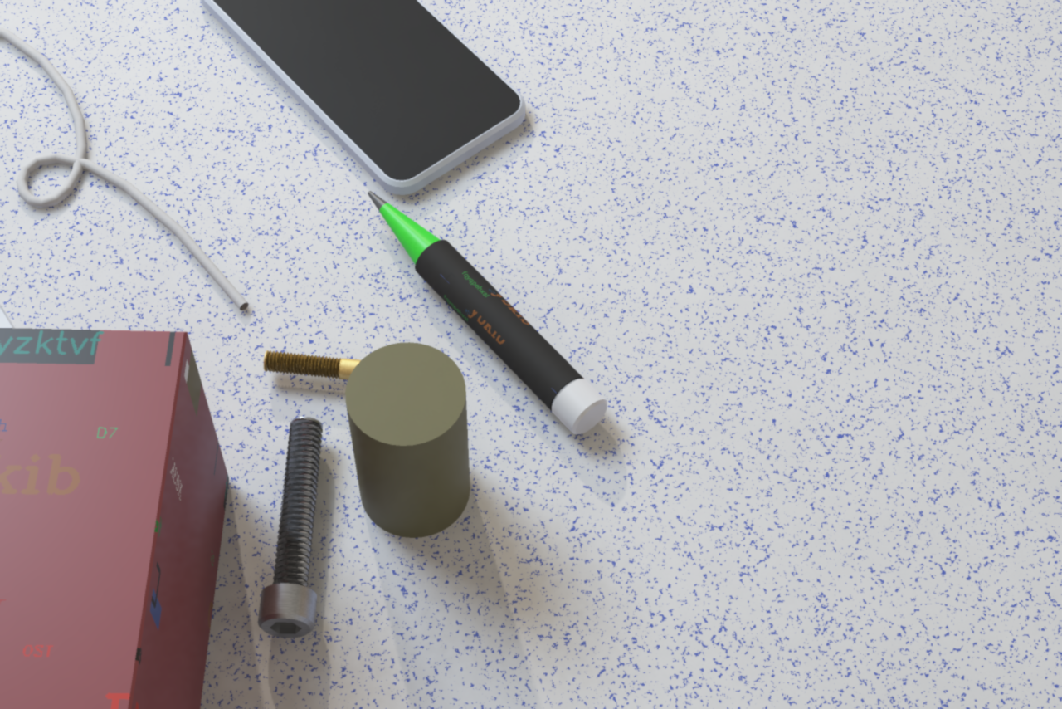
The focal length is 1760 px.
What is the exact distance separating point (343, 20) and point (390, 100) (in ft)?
0.156

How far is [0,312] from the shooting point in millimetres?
618

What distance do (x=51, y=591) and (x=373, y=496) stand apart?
0.130 m

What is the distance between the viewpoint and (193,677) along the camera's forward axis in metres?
0.561

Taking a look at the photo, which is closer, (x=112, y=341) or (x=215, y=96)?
(x=112, y=341)

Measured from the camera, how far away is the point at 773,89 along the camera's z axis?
0.718m

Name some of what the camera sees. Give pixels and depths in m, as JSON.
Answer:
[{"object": "cylinder", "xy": [410, 438], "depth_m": 0.555}, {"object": "bolt", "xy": [294, 538], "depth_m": 0.592}]

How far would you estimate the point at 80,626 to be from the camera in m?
0.486

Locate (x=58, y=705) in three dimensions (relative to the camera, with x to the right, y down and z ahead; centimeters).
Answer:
(-12.7, 9.4, 47.4)

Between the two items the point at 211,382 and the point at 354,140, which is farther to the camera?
the point at 354,140

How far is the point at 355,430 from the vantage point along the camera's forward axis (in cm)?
56.2

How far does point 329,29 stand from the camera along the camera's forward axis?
28.45 inches

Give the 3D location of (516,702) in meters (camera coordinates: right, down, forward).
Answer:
(-0.005, 0.114, 0.577)

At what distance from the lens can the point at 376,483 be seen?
58.2 centimetres

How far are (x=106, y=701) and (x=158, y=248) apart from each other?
24.1 cm

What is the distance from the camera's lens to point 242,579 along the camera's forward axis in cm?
59.9

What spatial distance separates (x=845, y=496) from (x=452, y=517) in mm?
138
